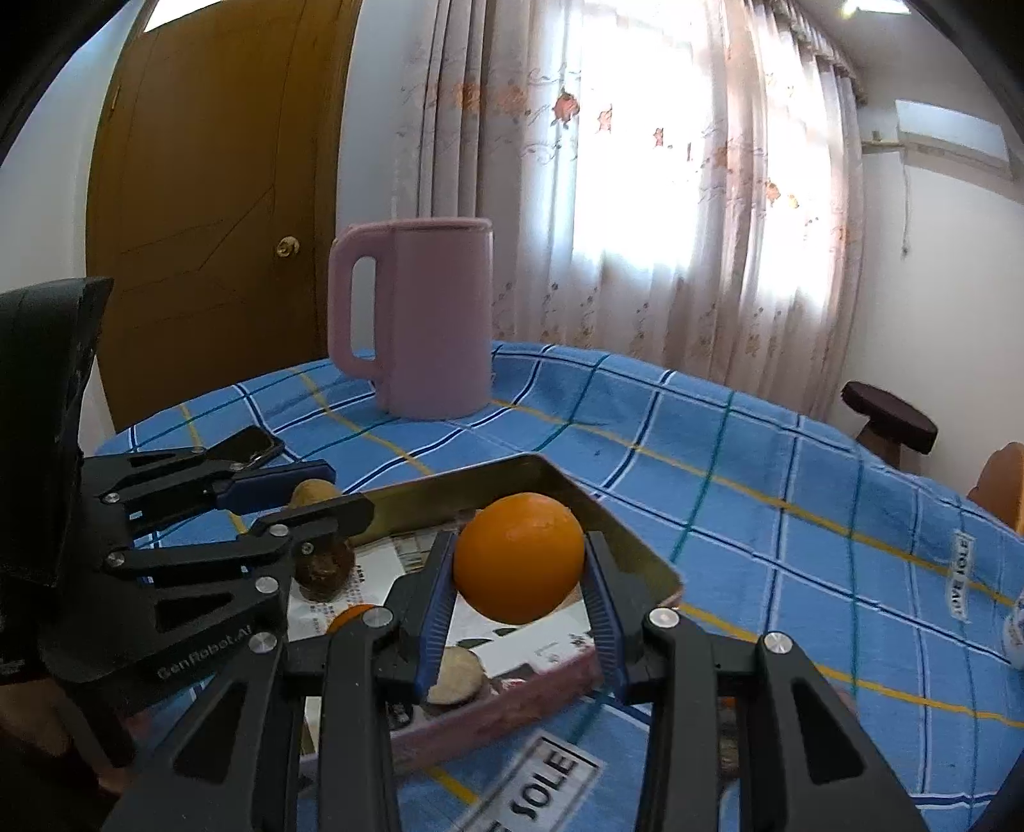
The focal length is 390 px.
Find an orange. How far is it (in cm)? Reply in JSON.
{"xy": [520, 550], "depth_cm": 9.9}
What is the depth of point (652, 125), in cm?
87.6
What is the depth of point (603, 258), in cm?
108.7
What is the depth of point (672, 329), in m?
1.29
